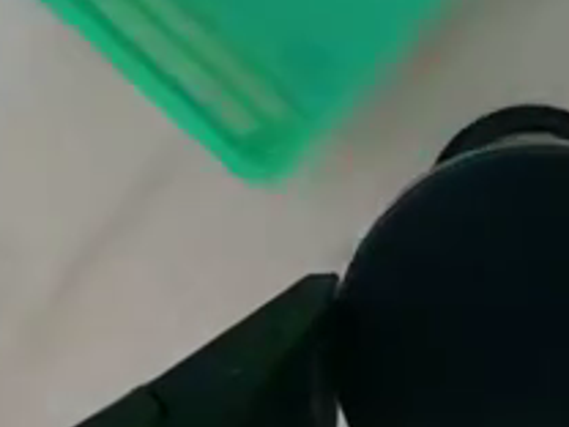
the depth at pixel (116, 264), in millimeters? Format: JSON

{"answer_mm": 272}

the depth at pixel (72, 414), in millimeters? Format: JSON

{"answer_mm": 280}

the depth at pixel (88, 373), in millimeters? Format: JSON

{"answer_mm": 277}

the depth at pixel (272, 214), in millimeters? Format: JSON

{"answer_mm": 259}

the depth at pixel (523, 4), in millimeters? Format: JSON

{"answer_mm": 235}

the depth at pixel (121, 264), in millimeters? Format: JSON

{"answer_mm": 272}

